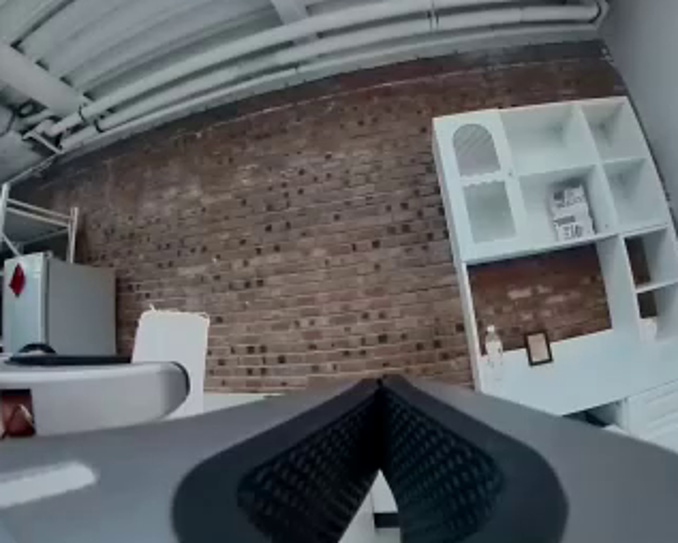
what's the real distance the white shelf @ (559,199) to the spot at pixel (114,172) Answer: Approx. 289.3 cm.
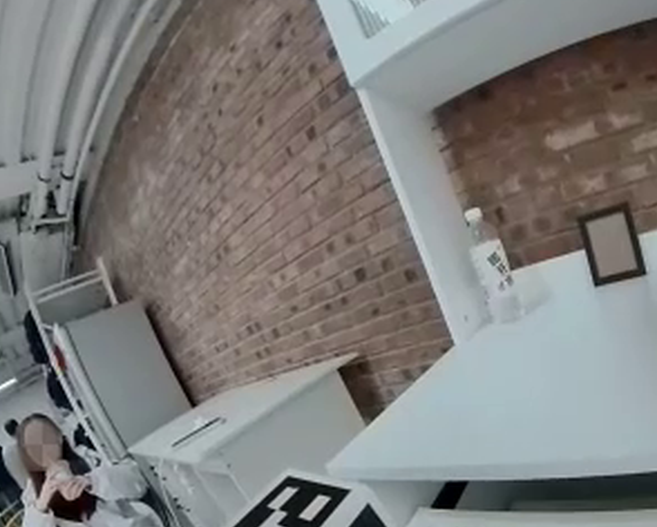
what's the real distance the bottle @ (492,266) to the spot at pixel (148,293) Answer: Approx. 225.4 cm.
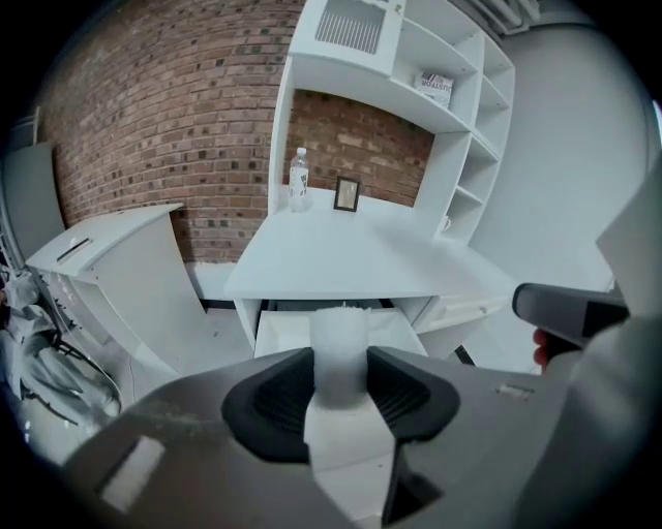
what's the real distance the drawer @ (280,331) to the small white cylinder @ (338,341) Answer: Approx. 28.5 cm.
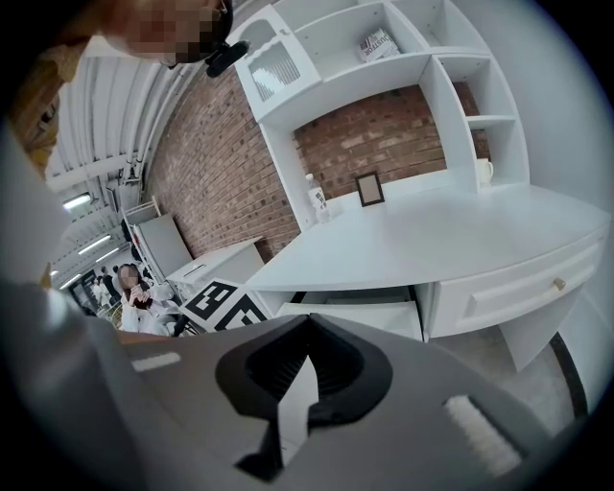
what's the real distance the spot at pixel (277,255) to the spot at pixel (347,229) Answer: Approx. 23.8 cm.
